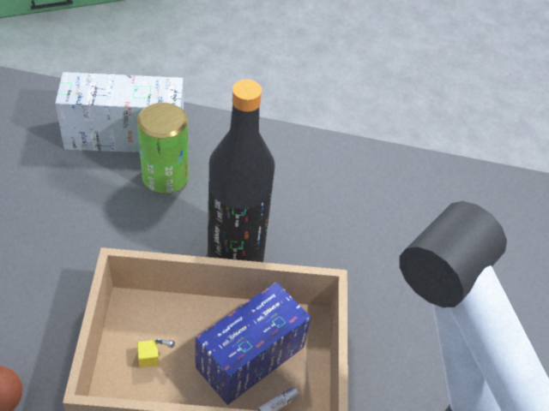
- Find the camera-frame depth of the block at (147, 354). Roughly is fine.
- approx. 89 cm
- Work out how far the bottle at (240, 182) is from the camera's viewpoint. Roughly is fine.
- approx. 84 cm
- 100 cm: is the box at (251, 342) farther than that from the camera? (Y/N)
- N
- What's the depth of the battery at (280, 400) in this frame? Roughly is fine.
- approx. 87 cm
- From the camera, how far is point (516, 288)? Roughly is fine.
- approx. 102 cm
